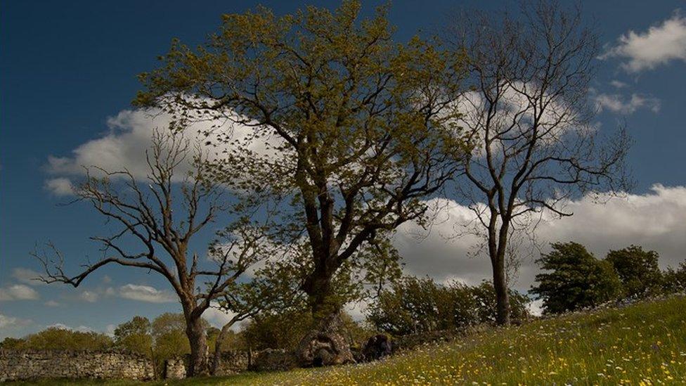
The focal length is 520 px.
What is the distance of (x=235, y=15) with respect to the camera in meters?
27.5

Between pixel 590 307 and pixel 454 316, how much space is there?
63.8 feet

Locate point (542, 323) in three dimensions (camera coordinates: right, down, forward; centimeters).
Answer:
(772, 507, 2033)

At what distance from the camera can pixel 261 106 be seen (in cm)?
2795

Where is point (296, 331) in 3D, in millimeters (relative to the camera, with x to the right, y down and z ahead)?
(-2486, 7476, 28328)

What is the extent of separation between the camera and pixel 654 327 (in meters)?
12.7

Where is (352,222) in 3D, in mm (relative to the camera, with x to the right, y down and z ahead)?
(513, 1595, 28344)

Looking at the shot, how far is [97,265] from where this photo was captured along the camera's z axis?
33.8 metres

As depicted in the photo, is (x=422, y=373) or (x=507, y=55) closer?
(x=422, y=373)

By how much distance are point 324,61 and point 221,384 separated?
54.4 feet

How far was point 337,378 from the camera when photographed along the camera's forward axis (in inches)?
559

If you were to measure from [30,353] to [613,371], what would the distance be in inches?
1445

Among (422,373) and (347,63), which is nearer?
(422,373)

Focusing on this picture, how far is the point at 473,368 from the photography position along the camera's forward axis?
36.1ft

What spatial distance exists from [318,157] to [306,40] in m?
6.93

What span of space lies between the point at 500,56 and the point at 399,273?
1319 centimetres

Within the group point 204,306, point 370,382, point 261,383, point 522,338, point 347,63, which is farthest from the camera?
point 204,306

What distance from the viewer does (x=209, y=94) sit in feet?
92.8

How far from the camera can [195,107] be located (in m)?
28.3

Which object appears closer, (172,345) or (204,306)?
(204,306)

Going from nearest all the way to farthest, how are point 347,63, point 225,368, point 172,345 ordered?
point 347,63, point 225,368, point 172,345

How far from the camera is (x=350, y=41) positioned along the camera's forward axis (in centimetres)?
2722

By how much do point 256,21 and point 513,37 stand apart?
13884mm
